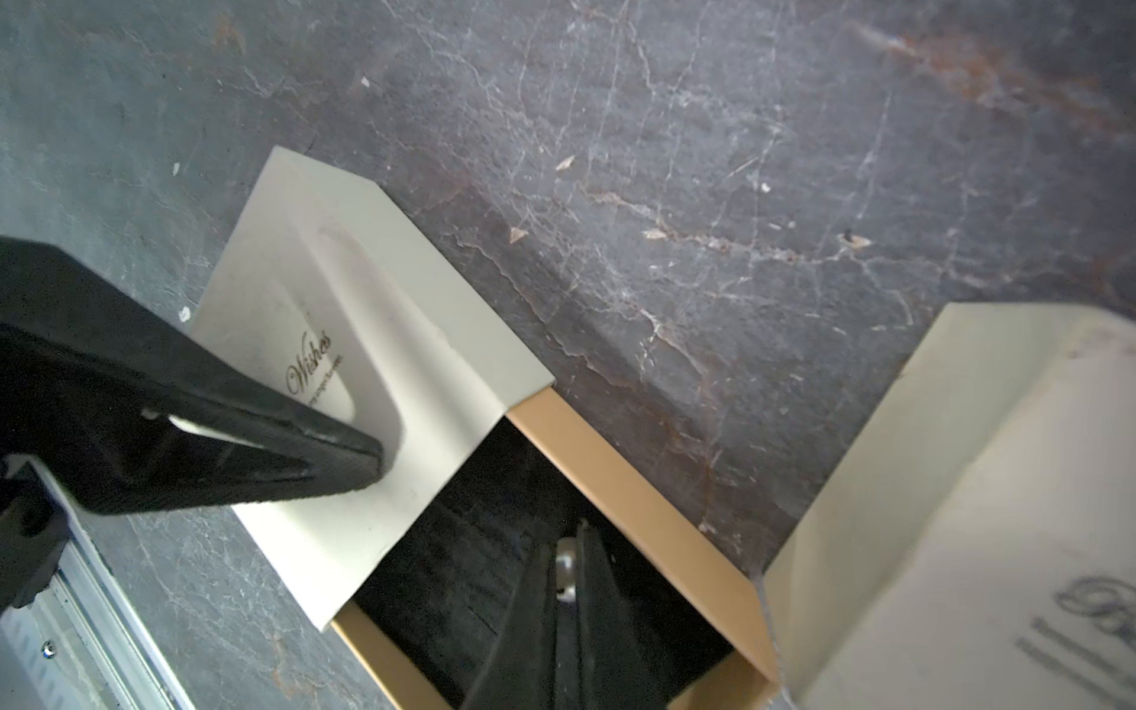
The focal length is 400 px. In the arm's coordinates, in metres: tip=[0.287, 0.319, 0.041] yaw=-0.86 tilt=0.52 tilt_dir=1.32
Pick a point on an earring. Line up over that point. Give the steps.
Earring: at (568, 572)
Going straight down, the gripper lands at: (561, 570)
Error right in the image ≈ 0.003 m
Error up in the image ≈ 0.004 m
Image right, in the arm's axes = (cos(yaw), sin(yaw)) = (cos(-0.86), sin(-0.86)) = (0.652, -0.758)
Image up, in the arm's axes = (-sin(yaw), cos(yaw)) = (0.758, 0.652)
Move = error right * image right + error up * image up = 0.003 * (0.652, -0.758) + 0.004 * (0.758, 0.652) = (0.005, 0.000) m
Target = tip + move = (0.287, 0.319) + (0.005, 0.000) = (0.292, 0.319) m
Distance to move = sqrt(0.005^2 + 0.000^2) = 0.005 m
Lined up already (within 0.02 m)? 0.005 < 0.02, so yes
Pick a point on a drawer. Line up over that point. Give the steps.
Drawer: at (620, 480)
Going straight down, the gripper lands at: (561, 570)
Error right in the image ≈ 0.012 m
Error up in the image ≈ 0.016 m
Image right, in the arm's axes = (cos(yaw), sin(yaw)) = (cos(-0.86), sin(-0.86)) = (0.652, -0.758)
Image up, in the arm's axes = (-sin(yaw), cos(yaw)) = (0.758, 0.652)
Move = error right * image right + error up * image up = 0.012 * (0.652, -0.758) + 0.016 * (0.758, 0.652) = (0.020, 0.001) m
Target = tip + move = (0.287, 0.319) + (0.020, 0.001) = (0.307, 0.320) m
Distance to move = sqrt(0.020^2 + 0.001^2) = 0.02002 m
Lined up already (within 0.02 m)? 0.02002 >= 0.02, so no
